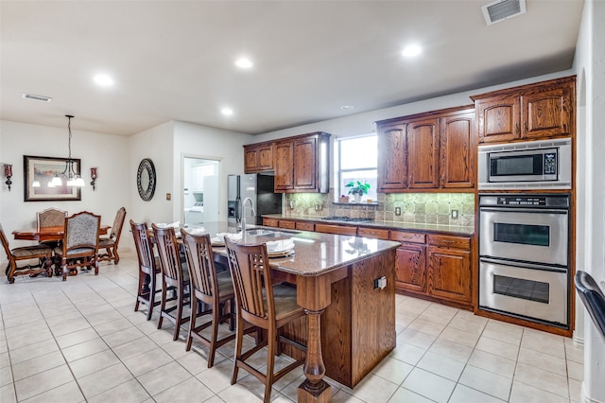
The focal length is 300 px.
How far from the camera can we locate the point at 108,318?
3.23 meters

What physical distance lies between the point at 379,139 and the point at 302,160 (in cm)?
152

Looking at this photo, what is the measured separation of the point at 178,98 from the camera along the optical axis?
4.20 meters

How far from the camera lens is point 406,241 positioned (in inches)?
149

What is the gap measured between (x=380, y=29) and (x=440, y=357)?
2.69m

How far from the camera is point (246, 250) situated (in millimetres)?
1848

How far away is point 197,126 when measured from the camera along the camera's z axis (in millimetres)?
5695

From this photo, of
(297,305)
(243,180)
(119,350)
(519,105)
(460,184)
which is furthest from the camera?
(243,180)

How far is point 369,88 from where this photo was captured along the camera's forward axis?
3803mm

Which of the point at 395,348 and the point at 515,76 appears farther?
the point at 515,76

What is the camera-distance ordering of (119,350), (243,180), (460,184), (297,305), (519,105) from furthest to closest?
(243,180) > (460,184) > (519,105) > (119,350) > (297,305)

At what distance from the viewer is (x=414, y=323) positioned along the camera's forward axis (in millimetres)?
3100

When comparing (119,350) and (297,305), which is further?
(119,350)

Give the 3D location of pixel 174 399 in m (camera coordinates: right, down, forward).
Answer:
(-0.83, 1.28, 1.95)

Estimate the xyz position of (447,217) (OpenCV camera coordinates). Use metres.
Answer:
(1.96, 0.21, 4.08)

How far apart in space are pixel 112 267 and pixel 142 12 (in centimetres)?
471

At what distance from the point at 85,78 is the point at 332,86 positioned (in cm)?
284

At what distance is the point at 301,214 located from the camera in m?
5.89

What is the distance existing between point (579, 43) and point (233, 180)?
17.0 ft

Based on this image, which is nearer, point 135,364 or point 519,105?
point 135,364

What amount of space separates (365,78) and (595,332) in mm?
2944

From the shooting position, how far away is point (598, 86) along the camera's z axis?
180 cm

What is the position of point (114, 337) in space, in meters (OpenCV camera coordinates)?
(-1.74, 1.26, 2.80)
